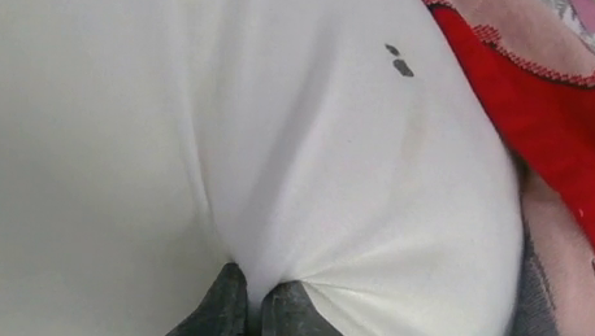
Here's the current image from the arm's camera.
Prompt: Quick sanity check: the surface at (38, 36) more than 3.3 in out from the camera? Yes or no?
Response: yes

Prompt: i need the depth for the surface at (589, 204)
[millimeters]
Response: 209 mm

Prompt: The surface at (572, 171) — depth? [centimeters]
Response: 22 cm

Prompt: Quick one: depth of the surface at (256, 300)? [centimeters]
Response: 11 cm

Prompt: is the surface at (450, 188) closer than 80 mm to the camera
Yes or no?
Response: no

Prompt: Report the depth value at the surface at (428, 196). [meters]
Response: 0.17 m

